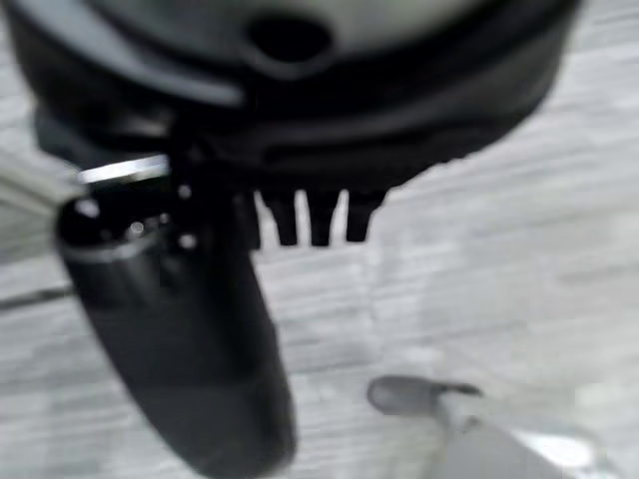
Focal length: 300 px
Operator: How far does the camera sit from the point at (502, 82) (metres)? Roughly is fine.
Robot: 0.05 metres.
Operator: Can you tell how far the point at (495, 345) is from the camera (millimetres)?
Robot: About 533 millimetres from the camera.
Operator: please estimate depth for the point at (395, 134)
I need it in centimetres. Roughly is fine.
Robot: That's 6 centimetres.
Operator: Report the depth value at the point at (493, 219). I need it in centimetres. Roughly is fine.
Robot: The depth is 57 centimetres.
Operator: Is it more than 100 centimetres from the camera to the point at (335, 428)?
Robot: No.
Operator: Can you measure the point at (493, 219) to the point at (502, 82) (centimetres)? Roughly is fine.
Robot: Straight line: 60 centimetres.
